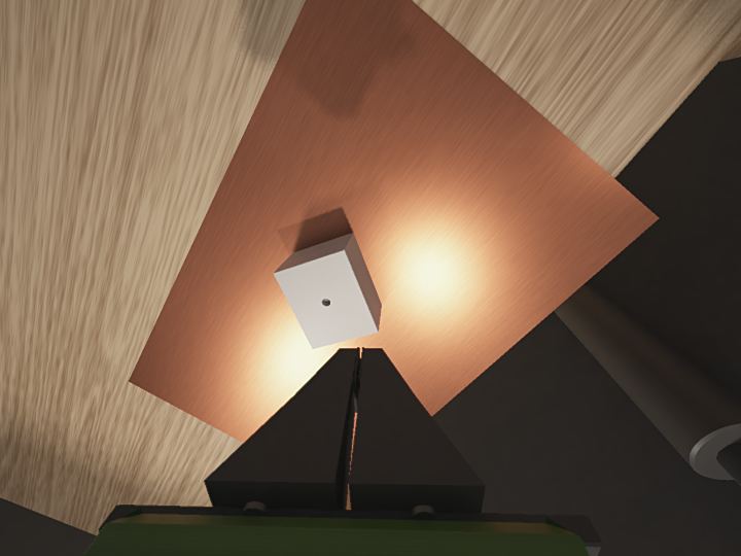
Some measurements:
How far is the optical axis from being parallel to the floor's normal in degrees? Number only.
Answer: 24
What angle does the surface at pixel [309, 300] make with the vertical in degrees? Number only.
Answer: 90
